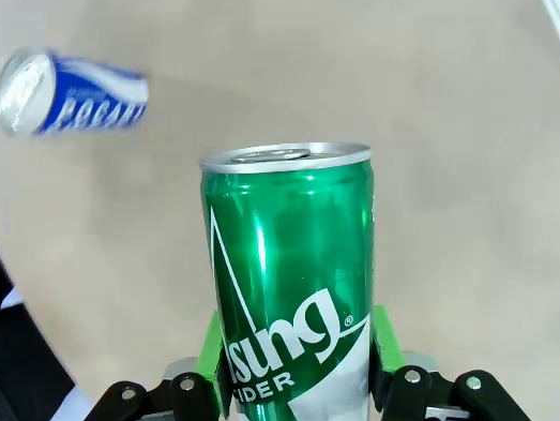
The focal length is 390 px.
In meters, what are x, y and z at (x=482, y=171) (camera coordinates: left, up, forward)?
(-0.166, 0.033, 0.290)

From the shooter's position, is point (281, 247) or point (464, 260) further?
point (464, 260)

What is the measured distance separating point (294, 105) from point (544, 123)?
216 mm

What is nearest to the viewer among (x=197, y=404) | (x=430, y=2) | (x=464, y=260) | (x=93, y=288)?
(x=197, y=404)

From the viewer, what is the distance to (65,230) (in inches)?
13.04

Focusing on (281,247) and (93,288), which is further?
(93,288)

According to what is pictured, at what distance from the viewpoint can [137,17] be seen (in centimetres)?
28.5

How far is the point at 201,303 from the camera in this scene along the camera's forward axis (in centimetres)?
33.5

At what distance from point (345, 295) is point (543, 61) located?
0.998 feet

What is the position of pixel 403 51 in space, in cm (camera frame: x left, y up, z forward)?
(-9.4, 12.4, 27.6)

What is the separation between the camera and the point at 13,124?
0.594 ft

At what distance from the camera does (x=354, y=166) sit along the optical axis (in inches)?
3.87

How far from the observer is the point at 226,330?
11.2cm

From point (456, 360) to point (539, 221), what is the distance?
15.3 centimetres

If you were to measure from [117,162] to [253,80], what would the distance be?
13.4 cm

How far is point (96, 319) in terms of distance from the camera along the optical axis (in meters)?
0.349

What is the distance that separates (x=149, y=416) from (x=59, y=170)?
0.977 ft

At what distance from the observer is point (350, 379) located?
111mm

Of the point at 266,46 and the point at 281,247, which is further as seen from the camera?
the point at 266,46

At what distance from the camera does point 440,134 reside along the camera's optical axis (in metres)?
0.287

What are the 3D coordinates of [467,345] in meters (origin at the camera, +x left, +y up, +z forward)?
(-0.177, -0.128, 0.324)

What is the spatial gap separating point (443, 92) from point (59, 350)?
0.458 m

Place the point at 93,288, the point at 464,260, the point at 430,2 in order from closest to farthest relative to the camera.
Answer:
the point at 430,2
the point at 464,260
the point at 93,288
